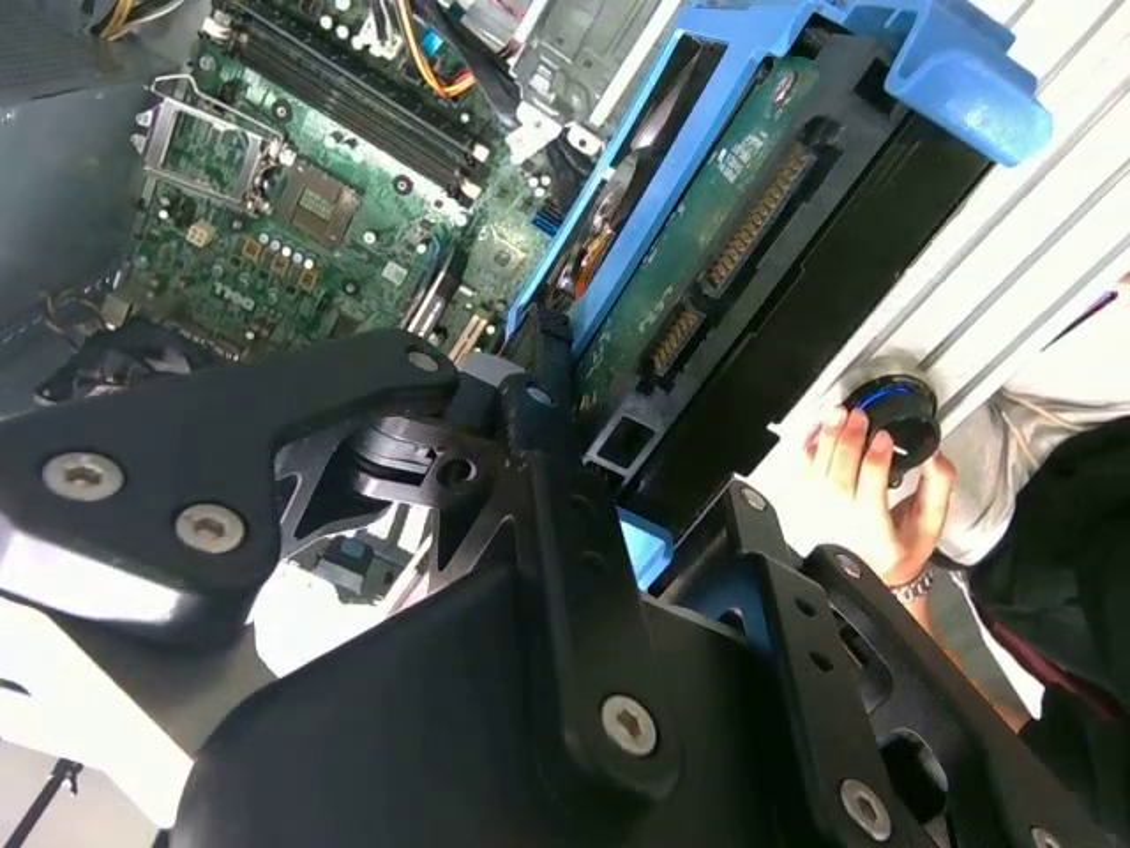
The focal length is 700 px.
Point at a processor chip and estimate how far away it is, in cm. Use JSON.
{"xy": [320, 204], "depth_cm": 41.3}
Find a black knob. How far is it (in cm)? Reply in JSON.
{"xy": [901, 405], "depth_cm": 45.0}
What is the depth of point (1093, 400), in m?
0.72
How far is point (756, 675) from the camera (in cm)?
8.6
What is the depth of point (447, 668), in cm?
6.8
